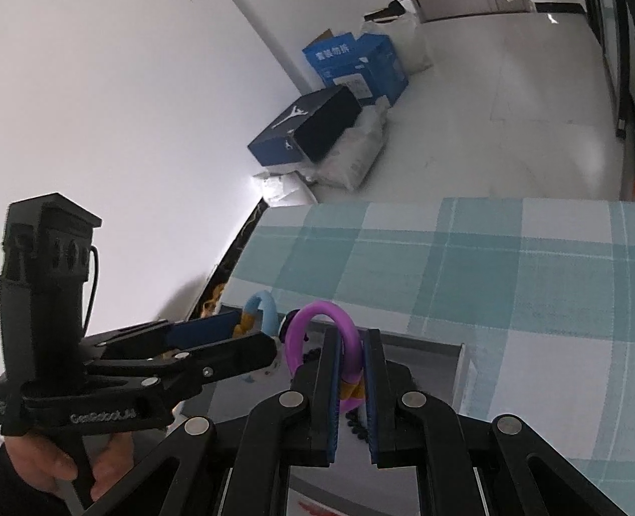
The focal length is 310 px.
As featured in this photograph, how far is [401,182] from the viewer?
0.907m

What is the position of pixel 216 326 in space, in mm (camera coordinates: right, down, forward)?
(-71, 47, 203)

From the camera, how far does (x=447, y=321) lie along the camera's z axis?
0.193 meters

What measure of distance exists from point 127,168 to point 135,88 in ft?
0.817

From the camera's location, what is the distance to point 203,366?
130mm

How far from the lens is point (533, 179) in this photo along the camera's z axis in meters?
0.655

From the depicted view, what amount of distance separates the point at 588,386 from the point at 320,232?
0.264 metres

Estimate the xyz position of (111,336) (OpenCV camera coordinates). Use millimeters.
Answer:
(-141, 52, 171)

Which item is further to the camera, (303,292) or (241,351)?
(303,292)

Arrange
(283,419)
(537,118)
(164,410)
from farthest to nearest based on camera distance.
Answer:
(537,118)
(164,410)
(283,419)

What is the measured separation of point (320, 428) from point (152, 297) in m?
0.996

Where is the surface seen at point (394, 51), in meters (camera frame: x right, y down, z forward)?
(0.311, -0.902, 1.102)

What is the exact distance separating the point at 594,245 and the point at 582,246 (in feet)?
0.033

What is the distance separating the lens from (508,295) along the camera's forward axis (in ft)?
0.579

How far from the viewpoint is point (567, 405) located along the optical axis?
11.9cm

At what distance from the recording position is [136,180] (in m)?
0.804

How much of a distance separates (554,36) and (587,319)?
1.742m

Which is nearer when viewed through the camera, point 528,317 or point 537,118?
point 528,317

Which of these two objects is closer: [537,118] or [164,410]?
[164,410]

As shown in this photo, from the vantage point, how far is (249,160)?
107.8 centimetres

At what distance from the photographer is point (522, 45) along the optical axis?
0.991 meters

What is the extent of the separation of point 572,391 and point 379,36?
4.555 ft

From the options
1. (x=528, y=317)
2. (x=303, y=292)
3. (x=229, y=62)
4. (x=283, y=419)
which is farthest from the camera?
(x=229, y=62)
